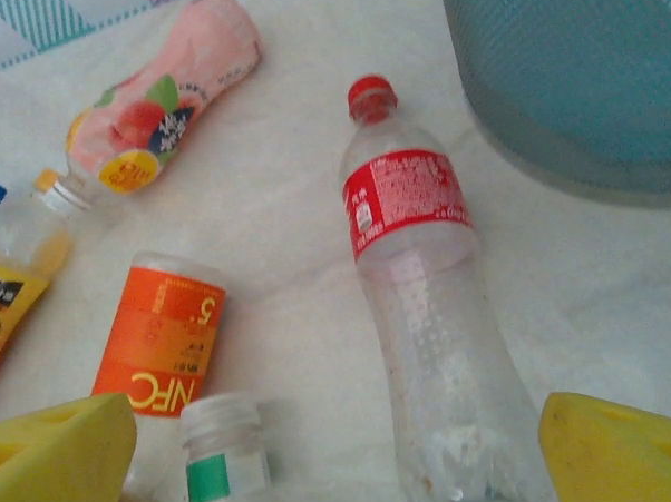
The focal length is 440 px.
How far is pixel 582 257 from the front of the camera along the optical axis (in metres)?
0.228

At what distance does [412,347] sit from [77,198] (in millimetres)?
265

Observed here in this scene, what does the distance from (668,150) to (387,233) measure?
12.5 cm

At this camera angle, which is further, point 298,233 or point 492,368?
point 298,233

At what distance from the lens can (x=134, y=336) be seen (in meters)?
0.233

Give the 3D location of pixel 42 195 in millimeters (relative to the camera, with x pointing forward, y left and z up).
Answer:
(328, 223, 42)

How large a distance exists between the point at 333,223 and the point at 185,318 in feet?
0.358

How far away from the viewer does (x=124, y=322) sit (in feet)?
0.779

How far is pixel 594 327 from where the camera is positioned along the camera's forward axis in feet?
0.703

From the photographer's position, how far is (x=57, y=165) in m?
0.415

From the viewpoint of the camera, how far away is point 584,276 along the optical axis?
0.224 meters

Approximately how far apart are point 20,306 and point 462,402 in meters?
0.329

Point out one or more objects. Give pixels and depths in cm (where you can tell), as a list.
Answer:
- orange NFC bottle [163,340]: 23.4 cm
- green-labelled bottle [230,463]: 20.8 cm
- bin [581,84]: 17.7 cm
- clear red-labelled bottle [419,306]

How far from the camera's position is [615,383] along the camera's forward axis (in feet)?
0.667

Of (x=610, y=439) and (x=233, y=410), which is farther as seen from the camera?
(x=233, y=410)

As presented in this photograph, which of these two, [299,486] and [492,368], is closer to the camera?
[492,368]

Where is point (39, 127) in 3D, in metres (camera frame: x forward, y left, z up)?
(0.450, 0.309, 0.129)

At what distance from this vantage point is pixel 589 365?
8.23 inches
